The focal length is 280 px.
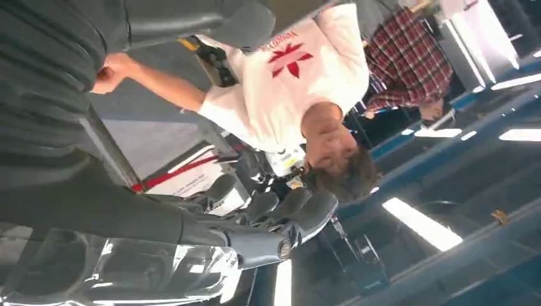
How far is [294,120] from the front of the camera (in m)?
0.827

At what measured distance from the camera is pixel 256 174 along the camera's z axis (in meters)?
2.053

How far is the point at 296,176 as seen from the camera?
206.8 centimetres

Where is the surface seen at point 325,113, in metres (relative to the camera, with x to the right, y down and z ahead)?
(0.154, -0.119, 0.791)

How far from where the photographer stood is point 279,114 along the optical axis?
824 millimetres

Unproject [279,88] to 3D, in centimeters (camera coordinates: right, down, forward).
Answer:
(2.5, -19.8, 81.5)

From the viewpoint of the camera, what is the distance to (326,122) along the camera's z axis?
0.781 meters

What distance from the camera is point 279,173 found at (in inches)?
82.83

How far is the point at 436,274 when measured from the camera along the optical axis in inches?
82.05

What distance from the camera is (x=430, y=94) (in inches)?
70.77

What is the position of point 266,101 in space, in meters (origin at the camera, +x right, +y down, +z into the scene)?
(-0.014, -0.160, 0.824)

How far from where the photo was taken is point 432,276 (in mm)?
2087
